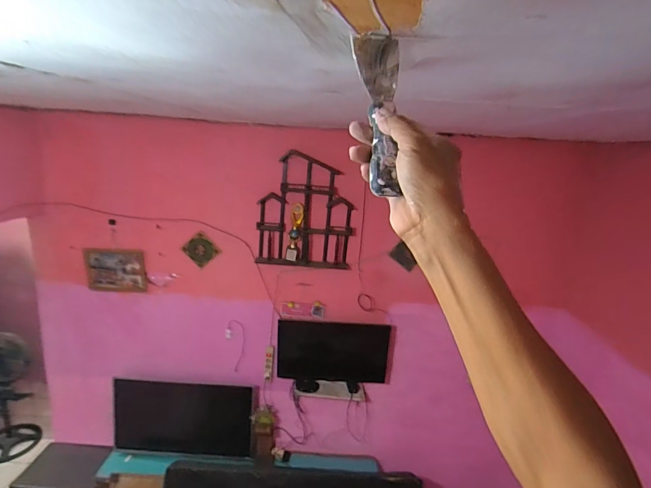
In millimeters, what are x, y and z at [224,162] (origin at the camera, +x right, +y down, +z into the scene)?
(-639, -514, 2449)

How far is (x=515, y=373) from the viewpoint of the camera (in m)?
0.274

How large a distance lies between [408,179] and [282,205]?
2.261 meters

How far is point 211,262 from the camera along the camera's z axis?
2.665 meters

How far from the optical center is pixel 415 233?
11.52 inches

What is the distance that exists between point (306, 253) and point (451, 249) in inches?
93.41

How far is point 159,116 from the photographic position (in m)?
2.400

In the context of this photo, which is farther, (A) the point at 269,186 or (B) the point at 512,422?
(A) the point at 269,186

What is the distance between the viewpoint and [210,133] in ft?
7.796

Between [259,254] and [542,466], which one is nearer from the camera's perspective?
[542,466]

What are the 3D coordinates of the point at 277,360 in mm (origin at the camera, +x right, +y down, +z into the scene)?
(-343, 832, 2759)

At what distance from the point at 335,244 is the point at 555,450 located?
235.5 centimetres

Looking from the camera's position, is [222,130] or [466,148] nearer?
[466,148]

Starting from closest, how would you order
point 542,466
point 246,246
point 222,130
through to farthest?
point 542,466
point 222,130
point 246,246

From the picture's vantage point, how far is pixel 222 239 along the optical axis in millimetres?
2620

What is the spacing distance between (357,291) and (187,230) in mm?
1236

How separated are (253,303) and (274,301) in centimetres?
14.9

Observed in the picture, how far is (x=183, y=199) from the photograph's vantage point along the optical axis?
2543 millimetres

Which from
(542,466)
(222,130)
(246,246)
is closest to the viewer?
(542,466)

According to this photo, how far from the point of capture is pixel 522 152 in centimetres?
180.7

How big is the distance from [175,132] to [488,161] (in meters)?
1.843

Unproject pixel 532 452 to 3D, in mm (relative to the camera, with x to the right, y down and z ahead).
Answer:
(146, 148, 273)

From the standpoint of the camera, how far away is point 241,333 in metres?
2.801
